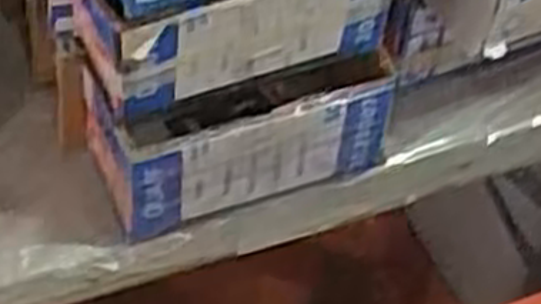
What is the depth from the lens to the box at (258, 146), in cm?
62.8
